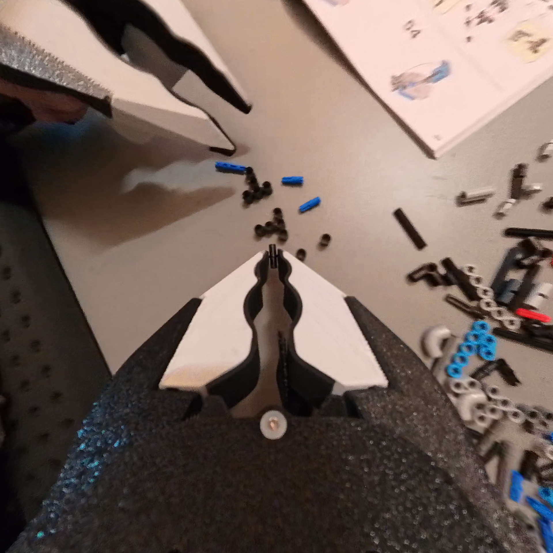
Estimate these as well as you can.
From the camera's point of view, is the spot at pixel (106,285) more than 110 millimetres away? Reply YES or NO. YES
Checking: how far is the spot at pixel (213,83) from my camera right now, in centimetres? The depth is 14.1 centimetres.
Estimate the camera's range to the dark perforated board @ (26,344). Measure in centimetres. The dark perforated board @ (26,344) sits about 17.9 centimetres away.
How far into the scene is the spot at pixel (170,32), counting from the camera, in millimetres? 120 millimetres from the camera.
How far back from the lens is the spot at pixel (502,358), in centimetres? Maybe 14.0 centimetres.
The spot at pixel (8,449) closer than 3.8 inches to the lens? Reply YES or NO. NO
